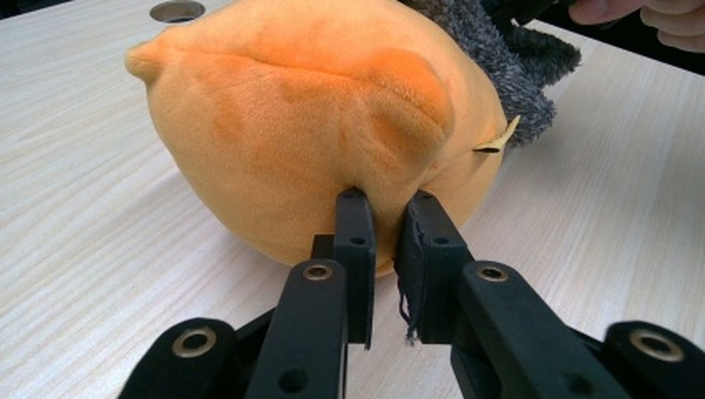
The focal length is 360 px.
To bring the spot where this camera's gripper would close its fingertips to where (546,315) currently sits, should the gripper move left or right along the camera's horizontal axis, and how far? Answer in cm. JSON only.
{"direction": "right", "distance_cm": 2.2}

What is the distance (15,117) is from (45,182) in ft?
0.234

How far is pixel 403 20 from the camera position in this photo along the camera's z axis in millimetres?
112

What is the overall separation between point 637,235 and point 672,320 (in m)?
0.049

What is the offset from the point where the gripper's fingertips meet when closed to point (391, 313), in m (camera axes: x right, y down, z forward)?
(0.008, 0.044, 0.051)

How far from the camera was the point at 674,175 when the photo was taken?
0.236 metres

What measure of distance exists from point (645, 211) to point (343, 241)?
8.80 inches

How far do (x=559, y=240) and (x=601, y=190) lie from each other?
57mm

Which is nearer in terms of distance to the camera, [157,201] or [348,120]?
[348,120]

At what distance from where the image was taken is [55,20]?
31.7 cm

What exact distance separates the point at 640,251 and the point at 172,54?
23.9 cm

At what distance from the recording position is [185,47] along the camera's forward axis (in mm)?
103

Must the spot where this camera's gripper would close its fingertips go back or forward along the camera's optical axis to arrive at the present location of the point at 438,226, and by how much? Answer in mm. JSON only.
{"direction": "back", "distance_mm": 30}

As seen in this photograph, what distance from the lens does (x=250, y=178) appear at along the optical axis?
10.4 cm

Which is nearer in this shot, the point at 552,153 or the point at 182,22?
the point at 552,153

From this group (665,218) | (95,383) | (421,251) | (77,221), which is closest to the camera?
(421,251)

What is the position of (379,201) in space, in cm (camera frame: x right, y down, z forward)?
(0.7, 0.1, 9.6)

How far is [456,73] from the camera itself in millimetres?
100

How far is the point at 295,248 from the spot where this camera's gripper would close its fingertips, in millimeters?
30

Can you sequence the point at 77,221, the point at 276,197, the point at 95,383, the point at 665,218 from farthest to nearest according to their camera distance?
the point at 665,218
the point at 77,221
the point at 95,383
the point at 276,197

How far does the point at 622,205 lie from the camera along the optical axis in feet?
0.709

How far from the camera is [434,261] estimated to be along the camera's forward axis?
76 mm

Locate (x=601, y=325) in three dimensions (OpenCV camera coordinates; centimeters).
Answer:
(11.6, 5.8, 16.7)

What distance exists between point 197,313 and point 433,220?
0.400ft

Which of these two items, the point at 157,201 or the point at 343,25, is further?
the point at 157,201

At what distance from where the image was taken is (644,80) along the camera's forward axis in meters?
0.312

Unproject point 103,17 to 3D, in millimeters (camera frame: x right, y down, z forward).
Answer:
(-228, -167, 327)
